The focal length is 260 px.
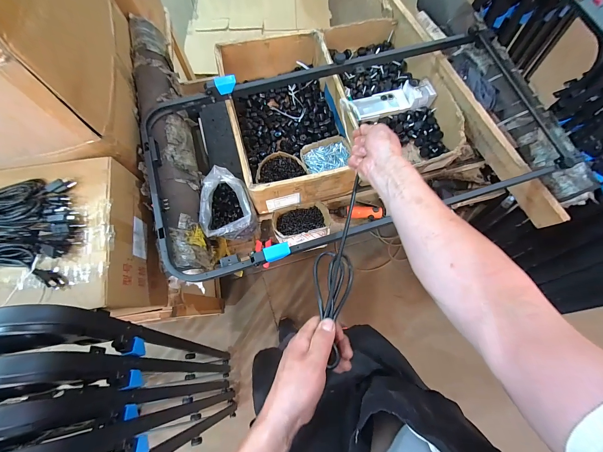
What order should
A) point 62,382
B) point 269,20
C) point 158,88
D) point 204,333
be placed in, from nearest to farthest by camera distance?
point 62,382, point 158,88, point 204,333, point 269,20

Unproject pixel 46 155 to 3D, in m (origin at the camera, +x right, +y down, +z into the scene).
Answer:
(-0.554, -0.153, 0.561)

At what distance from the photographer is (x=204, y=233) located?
2.215 ft

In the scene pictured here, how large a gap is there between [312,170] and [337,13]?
73.97 inches

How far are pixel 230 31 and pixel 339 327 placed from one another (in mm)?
2224

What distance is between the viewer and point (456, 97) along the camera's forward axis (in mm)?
840

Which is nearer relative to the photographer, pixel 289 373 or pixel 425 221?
pixel 289 373

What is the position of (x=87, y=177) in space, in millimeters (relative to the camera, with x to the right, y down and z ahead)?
(-480, -110, 577)

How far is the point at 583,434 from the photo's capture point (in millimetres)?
191

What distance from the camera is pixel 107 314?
51.6 cm

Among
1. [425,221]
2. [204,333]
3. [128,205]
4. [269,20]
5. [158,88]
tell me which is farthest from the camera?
[269,20]

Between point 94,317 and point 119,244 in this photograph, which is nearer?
point 94,317

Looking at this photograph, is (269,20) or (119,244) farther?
(269,20)

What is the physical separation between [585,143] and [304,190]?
84.1 centimetres

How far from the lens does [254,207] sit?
2.594 ft

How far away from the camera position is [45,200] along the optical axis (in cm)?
55.0

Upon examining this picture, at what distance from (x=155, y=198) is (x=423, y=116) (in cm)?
89.0

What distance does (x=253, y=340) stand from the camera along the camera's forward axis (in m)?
1.341

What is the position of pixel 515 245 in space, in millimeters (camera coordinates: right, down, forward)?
(948, 87, 1139)

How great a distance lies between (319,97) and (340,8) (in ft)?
5.139

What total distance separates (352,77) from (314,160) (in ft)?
1.384

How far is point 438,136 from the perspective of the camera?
2.918 ft

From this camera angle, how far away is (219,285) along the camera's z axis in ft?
4.357
